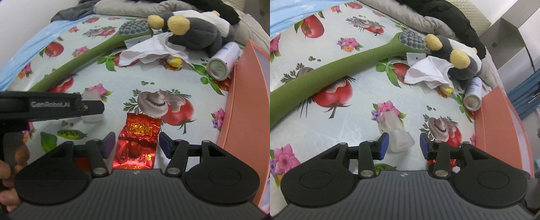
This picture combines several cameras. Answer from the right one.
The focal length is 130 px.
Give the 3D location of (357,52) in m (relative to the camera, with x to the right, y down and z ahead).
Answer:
(-0.099, -0.114, 0.236)

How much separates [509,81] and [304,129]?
2536 mm

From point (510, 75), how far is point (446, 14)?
1.94 m

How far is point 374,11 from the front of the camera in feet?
1.26

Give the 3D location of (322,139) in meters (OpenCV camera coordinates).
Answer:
(-0.100, 0.039, 0.127)

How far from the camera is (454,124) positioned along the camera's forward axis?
284 mm

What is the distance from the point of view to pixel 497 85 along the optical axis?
2.326 feet

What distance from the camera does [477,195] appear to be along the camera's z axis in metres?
0.04

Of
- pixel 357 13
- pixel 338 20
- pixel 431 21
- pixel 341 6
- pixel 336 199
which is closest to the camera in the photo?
pixel 336 199

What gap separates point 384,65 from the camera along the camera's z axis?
0.847 ft

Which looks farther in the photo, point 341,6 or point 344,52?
point 341,6

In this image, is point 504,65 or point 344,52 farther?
point 504,65

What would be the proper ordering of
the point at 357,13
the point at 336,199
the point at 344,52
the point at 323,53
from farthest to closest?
the point at 357,13 → the point at 344,52 → the point at 323,53 → the point at 336,199

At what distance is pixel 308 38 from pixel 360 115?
197 millimetres

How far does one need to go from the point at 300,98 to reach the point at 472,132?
0.38m

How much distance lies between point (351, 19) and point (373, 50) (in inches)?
7.33

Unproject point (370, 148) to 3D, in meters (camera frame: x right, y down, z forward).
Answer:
(-0.025, 0.031, 0.087)

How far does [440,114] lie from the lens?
0.27 meters

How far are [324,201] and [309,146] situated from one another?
0.369 feet

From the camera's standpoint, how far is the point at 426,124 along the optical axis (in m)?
0.23

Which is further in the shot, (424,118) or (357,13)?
(357,13)

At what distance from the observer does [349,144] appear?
0.469 ft

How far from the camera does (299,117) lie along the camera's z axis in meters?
0.12
